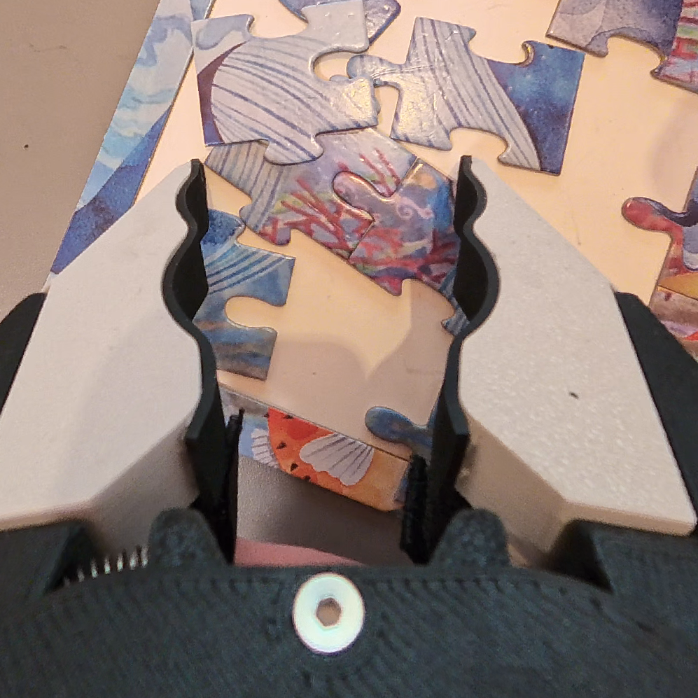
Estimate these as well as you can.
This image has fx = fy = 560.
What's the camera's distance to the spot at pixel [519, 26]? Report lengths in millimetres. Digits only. 141
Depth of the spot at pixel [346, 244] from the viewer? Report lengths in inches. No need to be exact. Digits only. 6
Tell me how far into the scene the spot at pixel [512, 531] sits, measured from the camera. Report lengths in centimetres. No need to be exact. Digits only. 7
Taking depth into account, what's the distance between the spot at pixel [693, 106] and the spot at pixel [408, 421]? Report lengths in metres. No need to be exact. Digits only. 0.12
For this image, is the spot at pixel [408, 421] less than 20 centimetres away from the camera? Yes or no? yes
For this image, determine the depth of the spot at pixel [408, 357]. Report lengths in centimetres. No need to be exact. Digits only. 16
